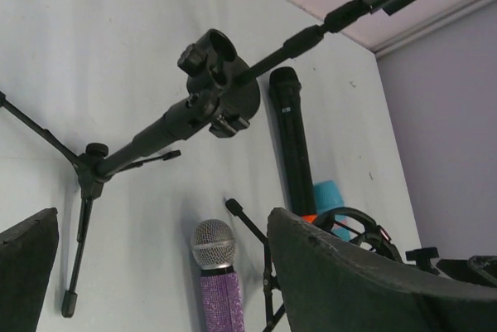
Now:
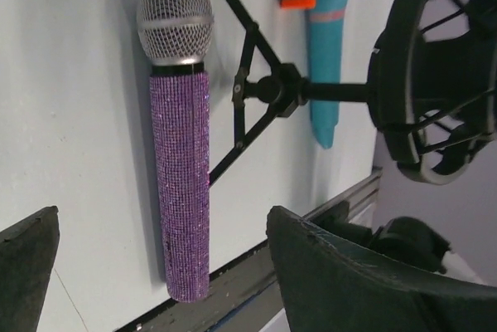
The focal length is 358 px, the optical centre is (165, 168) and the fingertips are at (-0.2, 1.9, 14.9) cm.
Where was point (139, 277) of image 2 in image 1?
out of view
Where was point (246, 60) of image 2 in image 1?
[268, 263]
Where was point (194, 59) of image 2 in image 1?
[226, 264]
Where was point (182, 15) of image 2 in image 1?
[215, 241]
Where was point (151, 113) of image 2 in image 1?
[202, 300]
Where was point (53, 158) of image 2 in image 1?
[141, 328]
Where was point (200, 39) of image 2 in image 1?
[227, 253]
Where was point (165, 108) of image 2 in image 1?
[210, 296]
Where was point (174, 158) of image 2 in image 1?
[219, 331]
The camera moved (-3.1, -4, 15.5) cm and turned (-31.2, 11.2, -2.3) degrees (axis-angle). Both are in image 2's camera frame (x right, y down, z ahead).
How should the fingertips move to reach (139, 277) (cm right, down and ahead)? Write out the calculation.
In image 1: out of view, so can't triangulate
Depth: about 28.7 cm
Right of the camera = (x - centre x) * depth / focal length = (139 - 165) * 28.7 / 358 = -2.1 cm
Down from the camera = (y - centre y) * depth / focal length = (277 - 168) * 28.7 / 358 = 8.7 cm
Offset = (right, down, depth) - fingertips = (-2.1, 8.7, 28.7) - (-0.2, 1.9, 14.9) = (-1.9, 6.8, 13.8) cm
If I closed now, would that point be between the fingertips? no
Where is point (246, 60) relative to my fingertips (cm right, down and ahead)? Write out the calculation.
In image 1: (268, 263)
Lens distortion: small
Without the rotation = (268, 263) rotated by (31.2, -11.2, 2.3) degrees = (194, 65)
Parallax in x = 194 - 246 = -52 px
Pixels from centre = 194 - 165 = 29 px
Depth = (focal length * move right - pixels from centre * move ahead) / parallax = (358 * (-3.1) - 29 * 15.5) / (-52) = (-1109.8 - 449.5) / (-52) = -1559.3 / (-52) = 30.0 cm
Right of the camera = (x - centre x) * depth / focal length = (246 - 165) * 30.0 / 358 = 6.8 cm
Down from the camera = (y - centre y) * depth / focal length = (60 - 168) * 30.0 / 358 = -9.1 cm
Offset = (right, down, depth) - fingertips = (6.8, -9.1, 30.0) - (-0.2, 1.9, 14.9) = (7.0, -11.0, 15.1) cm
If I closed now, would that point be between the fingertips? no
